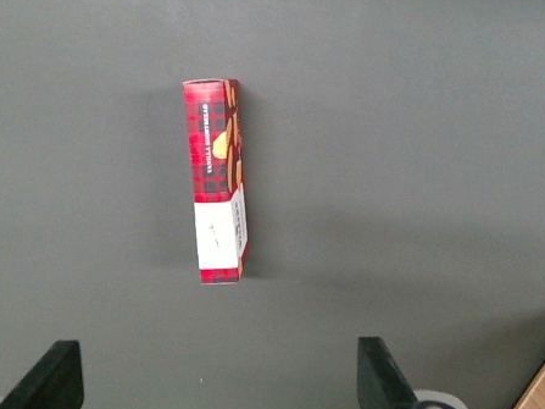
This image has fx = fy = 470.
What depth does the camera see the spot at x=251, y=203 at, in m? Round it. About 0.59 m from the camera.
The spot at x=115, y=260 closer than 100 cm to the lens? Yes.
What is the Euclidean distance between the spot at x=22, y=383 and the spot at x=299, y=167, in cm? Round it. Somewhere around 47 cm.
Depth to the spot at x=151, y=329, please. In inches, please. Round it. The spot at x=151, y=329 sits about 25 in away.
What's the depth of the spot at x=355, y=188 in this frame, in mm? 579 mm, roughly.
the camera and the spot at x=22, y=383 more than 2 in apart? Yes.
